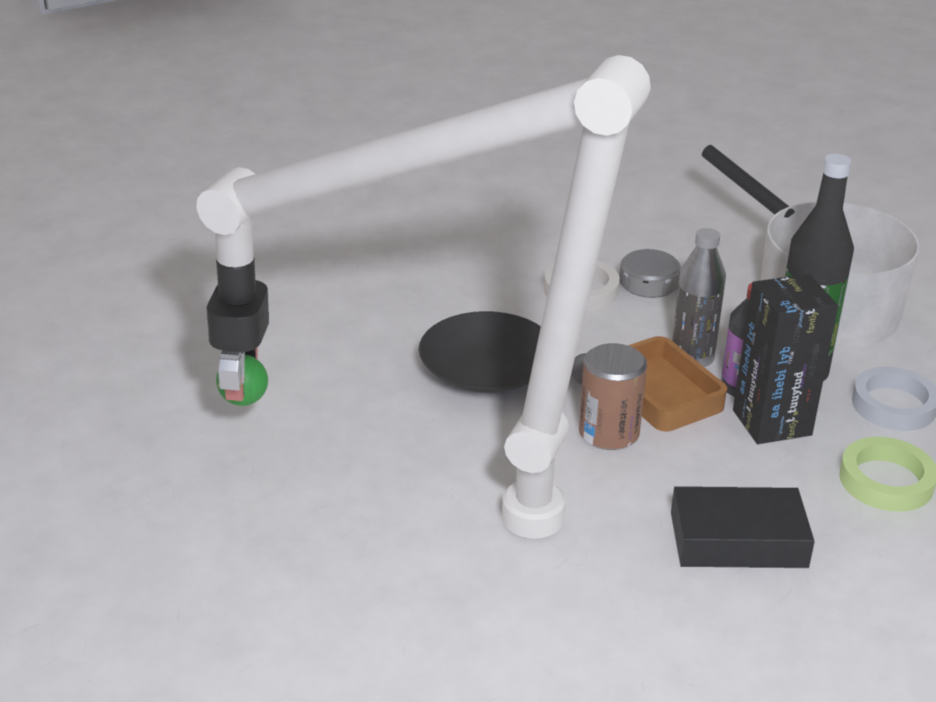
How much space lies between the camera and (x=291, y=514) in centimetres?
149.0

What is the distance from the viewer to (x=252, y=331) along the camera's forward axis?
1.470m

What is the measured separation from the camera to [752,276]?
1.925m

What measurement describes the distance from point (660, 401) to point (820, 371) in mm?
206

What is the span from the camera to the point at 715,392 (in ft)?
5.372

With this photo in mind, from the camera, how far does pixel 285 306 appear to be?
6.059ft

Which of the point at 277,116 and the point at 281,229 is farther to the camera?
the point at 277,116

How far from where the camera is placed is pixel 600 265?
189.9 centimetres

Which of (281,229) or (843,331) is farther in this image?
(281,229)

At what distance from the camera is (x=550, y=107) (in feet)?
3.893

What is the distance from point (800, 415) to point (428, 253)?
2.079 ft

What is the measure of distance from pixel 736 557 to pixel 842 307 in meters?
0.471

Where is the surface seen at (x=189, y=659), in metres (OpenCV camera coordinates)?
(-0.274, 0.304, 1.312)

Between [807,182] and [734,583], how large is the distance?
0.963m

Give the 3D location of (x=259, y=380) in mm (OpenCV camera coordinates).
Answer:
(-241, 34, 1533)

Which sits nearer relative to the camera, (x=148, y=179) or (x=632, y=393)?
(x=632, y=393)

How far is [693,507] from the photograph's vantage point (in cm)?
144.5

